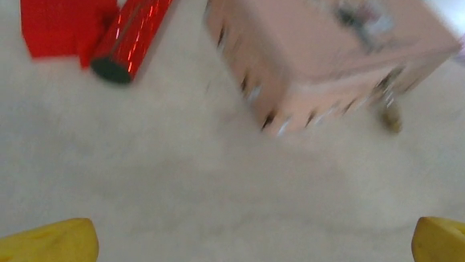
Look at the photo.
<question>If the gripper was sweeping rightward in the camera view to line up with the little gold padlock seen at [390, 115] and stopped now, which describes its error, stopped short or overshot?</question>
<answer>Stopped short.</answer>
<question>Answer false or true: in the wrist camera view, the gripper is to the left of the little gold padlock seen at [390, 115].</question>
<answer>True.</answer>
